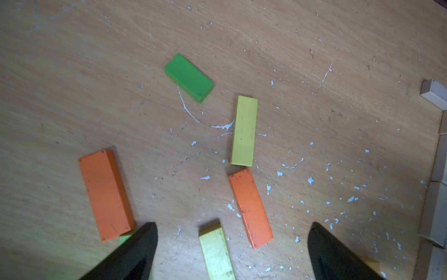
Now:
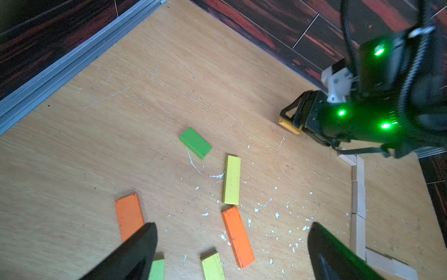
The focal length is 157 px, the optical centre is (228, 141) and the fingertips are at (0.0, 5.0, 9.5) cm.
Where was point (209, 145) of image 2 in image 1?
[211, 82]
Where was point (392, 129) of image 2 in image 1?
out of view
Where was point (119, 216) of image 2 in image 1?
[86, 178]
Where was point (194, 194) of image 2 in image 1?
[190, 152]
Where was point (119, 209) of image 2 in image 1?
[85, 169]
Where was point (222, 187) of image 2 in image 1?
[230, 142]
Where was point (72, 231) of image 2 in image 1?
[36, 194]
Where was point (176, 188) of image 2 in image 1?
[164, 143]
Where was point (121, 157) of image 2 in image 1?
[87, 101]
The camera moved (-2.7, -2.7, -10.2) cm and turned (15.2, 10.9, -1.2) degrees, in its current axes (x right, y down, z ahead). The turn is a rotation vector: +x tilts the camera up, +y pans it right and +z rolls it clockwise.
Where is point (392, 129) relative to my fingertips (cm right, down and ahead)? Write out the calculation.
Match in image 1: out of view, so can't triangulate
Estimated depth ~ 17.2 cm
Right of the camera = (x - centre x) * depth / focal length = (392 - 228) * 17.2 / 157 = 18.0 cm
Down from the camera = (y - centre y) * depth / focal length = (129 - 141) * 17.2 / 157 = -1.3 cm
From the fingertips = (right, down, depth) - fingertips = (18.0, -1.3, 17.2) - (0.0, 5.0, 9.5) = (18.0, -6.3, 7.7) cm
Would closing now pinch that exact spot? no
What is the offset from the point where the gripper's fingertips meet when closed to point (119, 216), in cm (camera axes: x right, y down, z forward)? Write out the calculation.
Match in image 1: (86, 178)
Lens distortion: small
Without the rotation = (86, 178) rotated by (-15.2, -10.9, 1.2) degrees = (-7, 238)
Shift in x = -7 - 119 = -126 px
Pixels from centre = -7 - 228 = -235 px
Depth = (focal length * move right - pixels from centre * move ahead) / shift = (157 * (-2.7) - (-235) * (-10.2)) / (-126) = (-423.9 - 2397) / (-126) = -2820.9 / (-126) = 22.4 cm
Right of the camera ~ -15.6 cm
Down from the camera ~ 10.0 cm
From the fingertips = (right, down, depth) - fingertips = (-15.6, 10.0, 22.4) - (0.0, 5.0, 9.5) = (-15.6, 5.0, 12.9) cm
Would closing now pinch that exact spot? no
